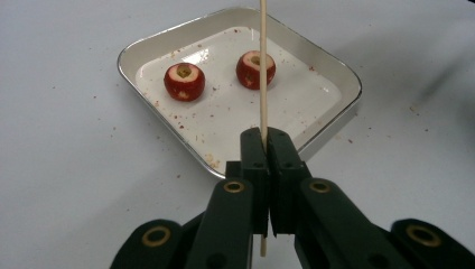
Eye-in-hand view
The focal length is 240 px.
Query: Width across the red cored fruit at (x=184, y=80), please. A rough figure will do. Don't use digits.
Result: Three centimetres.
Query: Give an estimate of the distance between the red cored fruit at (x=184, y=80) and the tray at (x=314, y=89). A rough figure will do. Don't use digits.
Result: Eleven centimetres.
